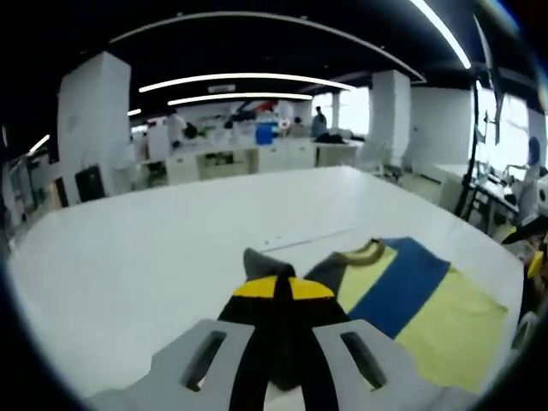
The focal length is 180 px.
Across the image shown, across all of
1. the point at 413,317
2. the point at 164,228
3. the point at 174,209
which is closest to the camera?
the point at 413,317

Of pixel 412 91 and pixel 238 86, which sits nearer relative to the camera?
pixel 412 91

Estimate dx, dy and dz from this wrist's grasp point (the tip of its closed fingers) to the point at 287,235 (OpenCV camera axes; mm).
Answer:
(17, 32, 312)

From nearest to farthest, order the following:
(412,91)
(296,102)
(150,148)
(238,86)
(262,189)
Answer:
(262,189), (150,148), (412,91), (238,86), (296,102)

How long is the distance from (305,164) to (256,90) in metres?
4.885

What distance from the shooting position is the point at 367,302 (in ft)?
0.773

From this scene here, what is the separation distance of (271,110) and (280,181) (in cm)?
604.4

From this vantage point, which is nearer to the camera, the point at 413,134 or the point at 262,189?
the point at 262,189

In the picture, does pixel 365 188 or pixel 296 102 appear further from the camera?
pixel 296 102

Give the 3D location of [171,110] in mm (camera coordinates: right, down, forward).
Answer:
(-3672, -3019, 4755)

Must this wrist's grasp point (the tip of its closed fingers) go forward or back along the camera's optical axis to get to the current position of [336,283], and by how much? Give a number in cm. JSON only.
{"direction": "forward", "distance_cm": 16.0}

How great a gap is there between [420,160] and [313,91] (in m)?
4.539

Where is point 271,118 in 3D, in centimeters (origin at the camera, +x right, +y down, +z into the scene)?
(-35.2, -284.7, 585.0)

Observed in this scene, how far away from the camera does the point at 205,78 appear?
12.095 ft

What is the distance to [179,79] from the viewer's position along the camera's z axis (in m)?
3.471

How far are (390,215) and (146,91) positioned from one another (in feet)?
20.771

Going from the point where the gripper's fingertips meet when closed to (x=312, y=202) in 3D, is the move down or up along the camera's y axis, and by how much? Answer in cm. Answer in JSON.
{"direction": "up", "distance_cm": 4.5}

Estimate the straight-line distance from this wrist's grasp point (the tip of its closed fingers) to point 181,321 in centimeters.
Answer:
22.0

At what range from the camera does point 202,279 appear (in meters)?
0.295

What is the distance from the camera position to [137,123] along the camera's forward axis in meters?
4.170

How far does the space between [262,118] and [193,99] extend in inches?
101.11

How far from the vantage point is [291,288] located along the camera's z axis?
0.311 ft

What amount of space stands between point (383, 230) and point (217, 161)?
4.637 meters

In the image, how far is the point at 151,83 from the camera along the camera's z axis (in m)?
3.250

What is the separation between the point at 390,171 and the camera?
286.1 cm

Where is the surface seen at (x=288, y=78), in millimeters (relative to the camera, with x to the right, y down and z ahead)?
(221, -3478, 4328)

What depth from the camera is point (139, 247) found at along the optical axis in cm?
36.0
